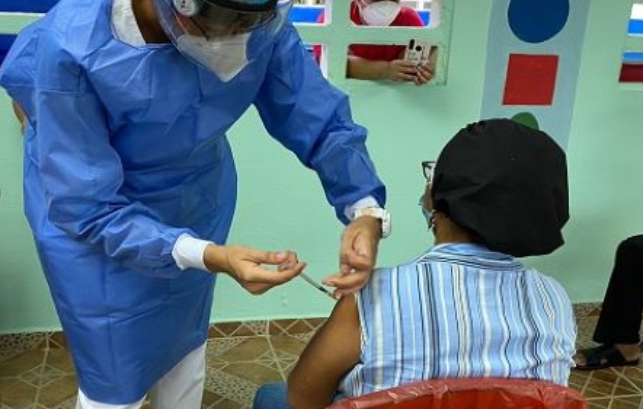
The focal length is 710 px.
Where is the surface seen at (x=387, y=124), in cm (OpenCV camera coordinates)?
(22, -27, 239)

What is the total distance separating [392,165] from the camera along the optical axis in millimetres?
2458

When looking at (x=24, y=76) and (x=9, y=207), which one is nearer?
(x=24, y=76)

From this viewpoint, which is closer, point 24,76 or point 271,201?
point 24,76

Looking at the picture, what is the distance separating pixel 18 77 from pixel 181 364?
70 cm

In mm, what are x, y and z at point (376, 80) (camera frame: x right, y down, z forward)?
(178, -404, 2324)

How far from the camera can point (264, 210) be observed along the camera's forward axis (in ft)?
7.86

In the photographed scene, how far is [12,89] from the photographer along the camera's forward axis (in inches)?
47.8

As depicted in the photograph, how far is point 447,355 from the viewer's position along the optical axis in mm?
1068

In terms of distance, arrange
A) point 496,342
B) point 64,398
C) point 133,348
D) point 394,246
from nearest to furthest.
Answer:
point 496,342, point 133,348, point 64,398, point 394,246

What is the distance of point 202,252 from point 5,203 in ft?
4.40

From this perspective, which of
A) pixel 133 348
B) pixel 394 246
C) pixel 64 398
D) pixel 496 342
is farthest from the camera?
pixel 394 246

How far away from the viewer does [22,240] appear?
2.23 metres

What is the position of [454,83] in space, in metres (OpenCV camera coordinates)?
(0.44, -0.40, 2.39)

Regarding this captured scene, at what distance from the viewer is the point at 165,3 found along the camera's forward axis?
1.02 meters

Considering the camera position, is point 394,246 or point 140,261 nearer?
point 140,261

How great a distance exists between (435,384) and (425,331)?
85 mm

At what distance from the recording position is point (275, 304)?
8.47 feet

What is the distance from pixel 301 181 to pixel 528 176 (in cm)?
137

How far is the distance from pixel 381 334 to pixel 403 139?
4.74 feet

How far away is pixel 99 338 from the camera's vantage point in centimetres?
130

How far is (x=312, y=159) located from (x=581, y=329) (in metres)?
1.87

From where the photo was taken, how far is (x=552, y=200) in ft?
3.58
